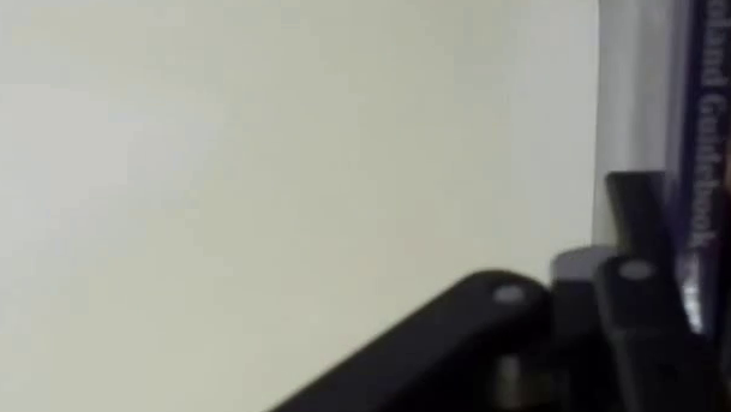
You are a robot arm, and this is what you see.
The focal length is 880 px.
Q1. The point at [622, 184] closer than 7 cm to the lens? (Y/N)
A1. N

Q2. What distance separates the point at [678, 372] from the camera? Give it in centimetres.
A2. approximately 9.4 cm

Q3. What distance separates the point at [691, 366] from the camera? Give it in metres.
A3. approximately 0.094 m

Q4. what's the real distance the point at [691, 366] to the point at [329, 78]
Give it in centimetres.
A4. approximately 38.1 cm

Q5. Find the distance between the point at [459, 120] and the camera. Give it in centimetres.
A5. approximately 49.2 cm

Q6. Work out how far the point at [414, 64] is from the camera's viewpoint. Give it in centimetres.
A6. approximately 47.0 cm

